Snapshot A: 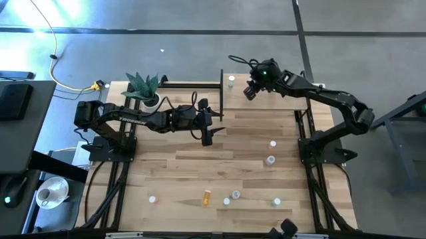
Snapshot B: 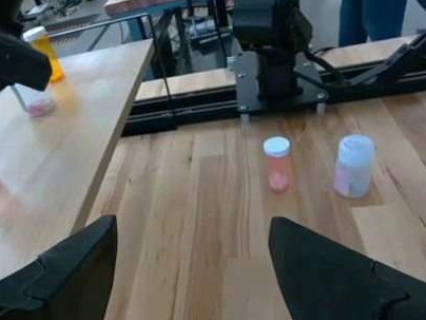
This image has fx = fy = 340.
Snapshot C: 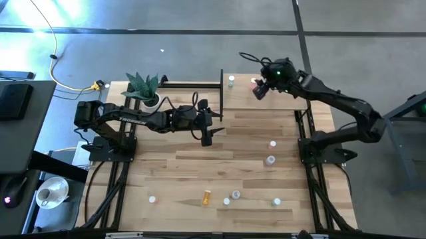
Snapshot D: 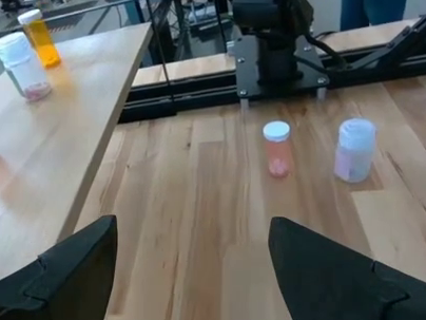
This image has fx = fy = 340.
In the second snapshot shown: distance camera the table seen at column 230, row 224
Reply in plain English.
Close to 14.7 inches.

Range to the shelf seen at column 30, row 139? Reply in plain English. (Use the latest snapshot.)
10.8 inches from the camera.

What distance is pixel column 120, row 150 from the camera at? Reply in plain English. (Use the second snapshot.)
Its depth is about 20.8 inches.

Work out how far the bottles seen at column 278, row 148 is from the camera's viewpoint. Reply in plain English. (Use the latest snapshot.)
Approximately 14.8 inches.

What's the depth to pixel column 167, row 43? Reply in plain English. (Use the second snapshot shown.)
Somewhere near 91.0 inches.

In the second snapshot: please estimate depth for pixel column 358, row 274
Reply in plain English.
About 2.8 inches from the camera.

